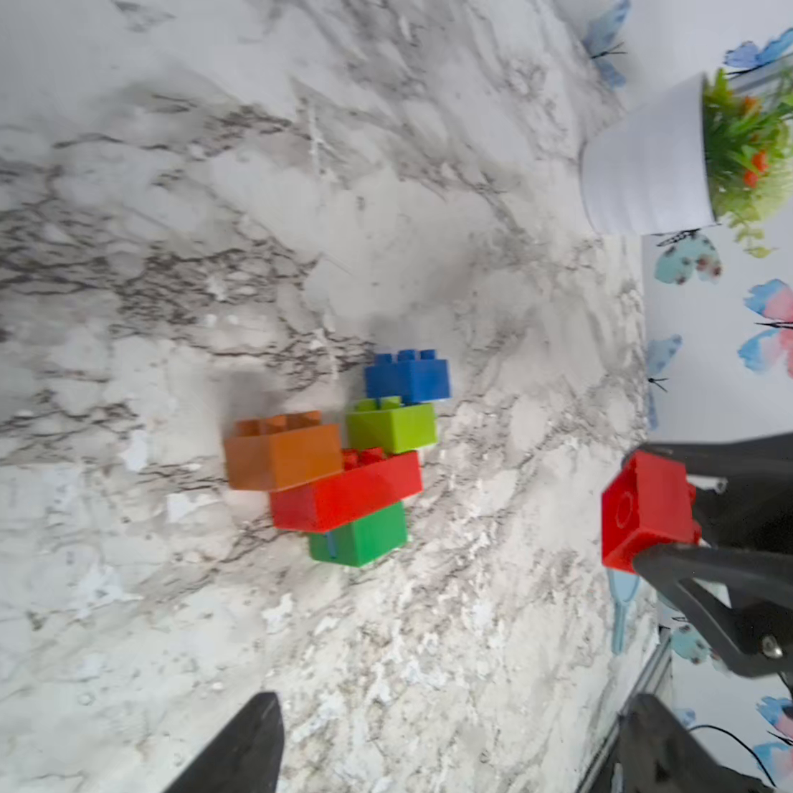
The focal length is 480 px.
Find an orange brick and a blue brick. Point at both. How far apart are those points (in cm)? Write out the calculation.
Orange brick: pixel (280, 449), depth ~ 17.3 cm
Blue brick: pixel (406, 378), depth ~ 23.4 cm
Gap across the image ~ 5.0 cm
Depth gap = 23.4 - 17.3 = 6.1 cm
Straight-line distance = sqrt(gap across the image**2 + depth gap**2) = sqrt(5.0**2 + 6.1**2) = 7.9 cm
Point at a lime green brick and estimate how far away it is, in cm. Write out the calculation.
Position in the image: (391, 424)
Edges: (388, 398), (393, 454)
Span in pixels = sqrt((393 - 388)**2 + (454 - 398)**2) = 56 px
Real span ~ 2.5 cm
Distance = focal length * real span / span in pixels = 480 * 2.5 / 56 = 21.4 cm
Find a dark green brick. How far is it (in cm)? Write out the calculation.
Position in the image: (363, 532)
Edges: (313, 559), (407, 525)
Span in pixels = sqrt((407 - 313)**2 + (559 - 525)**2) = 100 px
Real span ~ 4.4 cm
Distance = focal length * real span / span in pixels = 480 * 4.4 / 100 = 21.1 cm
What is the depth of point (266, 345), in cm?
20.8
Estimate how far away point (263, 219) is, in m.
0.208
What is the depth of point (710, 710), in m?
0.787
